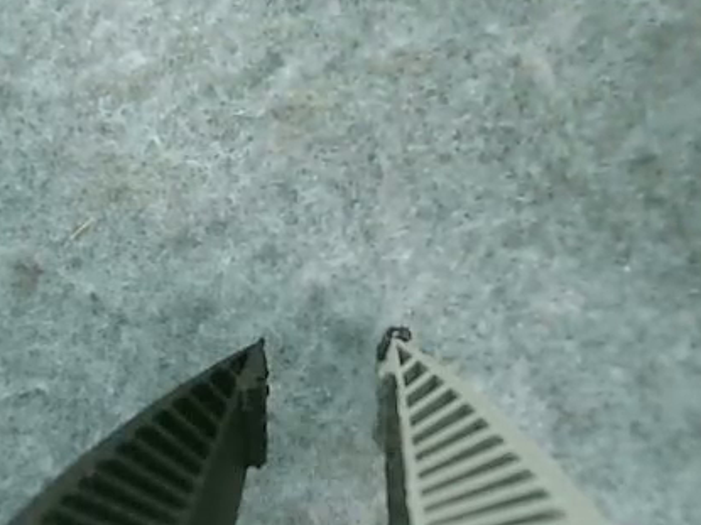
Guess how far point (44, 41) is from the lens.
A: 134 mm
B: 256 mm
A: 134 mm
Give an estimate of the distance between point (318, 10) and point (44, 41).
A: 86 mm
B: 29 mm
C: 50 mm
C: 50 mm
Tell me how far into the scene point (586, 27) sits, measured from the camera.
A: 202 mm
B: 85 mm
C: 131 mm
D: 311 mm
C: 131 mm
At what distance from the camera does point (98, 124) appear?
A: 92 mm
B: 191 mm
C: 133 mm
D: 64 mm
C: 133 mm
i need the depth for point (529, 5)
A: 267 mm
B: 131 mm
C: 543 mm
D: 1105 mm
B: 131 mm
